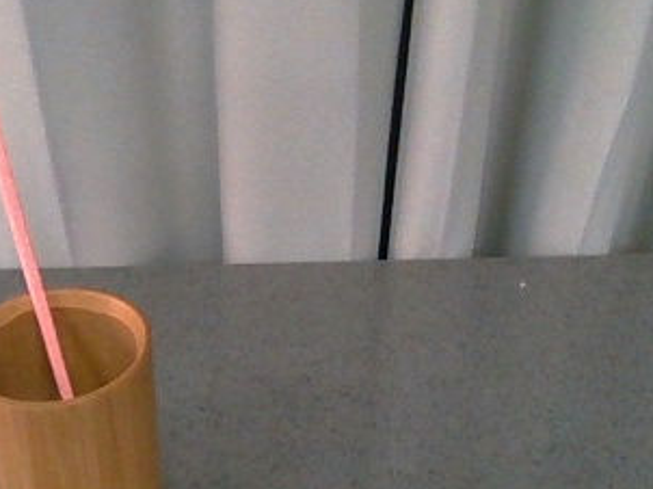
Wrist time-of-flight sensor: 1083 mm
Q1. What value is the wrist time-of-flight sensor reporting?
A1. The wrist time-of-flight sensor is reporting 1083 mm.

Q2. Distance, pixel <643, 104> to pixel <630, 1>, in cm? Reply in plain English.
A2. Looks like 8.4cm.

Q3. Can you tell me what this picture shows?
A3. A wooden cup with a thin pink stick in it stands on a speckled grey surface in front of pale curtains.

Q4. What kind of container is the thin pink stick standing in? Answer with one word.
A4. Cup

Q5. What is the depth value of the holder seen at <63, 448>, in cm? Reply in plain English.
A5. Estimated at 33.0cm.

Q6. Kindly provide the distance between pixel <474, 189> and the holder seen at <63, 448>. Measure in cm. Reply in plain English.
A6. About 42.4cm apart.

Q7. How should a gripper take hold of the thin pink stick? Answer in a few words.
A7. Pinch gently and lift upward

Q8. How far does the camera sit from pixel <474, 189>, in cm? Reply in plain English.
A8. About 67.4cm from the camera.

